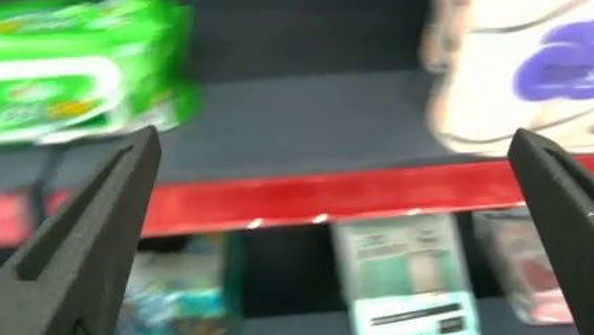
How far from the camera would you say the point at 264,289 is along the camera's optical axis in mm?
722

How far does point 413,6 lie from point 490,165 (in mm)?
276

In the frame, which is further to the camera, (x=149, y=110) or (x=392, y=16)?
(x=392, y=16)

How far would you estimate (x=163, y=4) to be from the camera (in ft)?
1.168

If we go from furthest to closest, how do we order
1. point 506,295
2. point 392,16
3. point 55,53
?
point 506,295 → point 392,16 → point 55,53

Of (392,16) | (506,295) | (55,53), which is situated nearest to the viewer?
(55,53)

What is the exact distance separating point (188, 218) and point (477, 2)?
0.867ft

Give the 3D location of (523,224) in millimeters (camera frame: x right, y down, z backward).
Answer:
(390, 98, -778)

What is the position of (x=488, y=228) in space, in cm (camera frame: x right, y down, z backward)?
(33.3, 10.6, -78.7)

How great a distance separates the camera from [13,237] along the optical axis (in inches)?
14.09

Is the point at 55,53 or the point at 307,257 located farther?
the point at 307,257

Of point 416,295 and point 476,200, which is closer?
point 476,200

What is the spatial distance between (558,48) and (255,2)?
358mm

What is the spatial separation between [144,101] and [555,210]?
0.326 meters

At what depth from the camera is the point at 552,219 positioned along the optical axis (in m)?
0.108

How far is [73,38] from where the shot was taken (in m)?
0.329

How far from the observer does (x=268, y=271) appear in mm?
738

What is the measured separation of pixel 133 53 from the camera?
338 millimetres

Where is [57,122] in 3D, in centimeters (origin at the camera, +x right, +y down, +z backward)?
(-18.9, -3.5, -36.1)

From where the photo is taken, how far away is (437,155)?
37.4 cm

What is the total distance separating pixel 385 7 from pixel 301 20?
10.8 cm

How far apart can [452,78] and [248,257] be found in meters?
0.488

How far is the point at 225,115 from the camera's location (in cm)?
41.7
